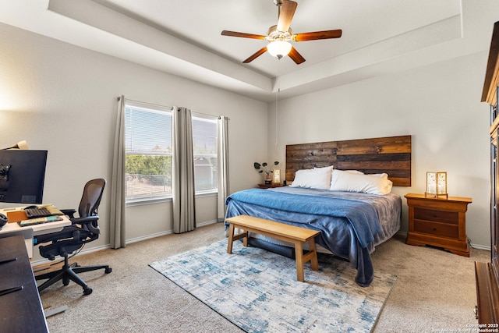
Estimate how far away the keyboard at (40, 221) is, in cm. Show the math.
Edges: (18, 224), (62, 217)
True span: about 32.8 cm
Span in pixels = sqrt((62 - 18)^2 + (224 - 217)^2) = 45 px
Focal length: about 240 px
Depth = focal length * true span / span in pixels = 240 * 32.8 / 45 = 174.9 cm
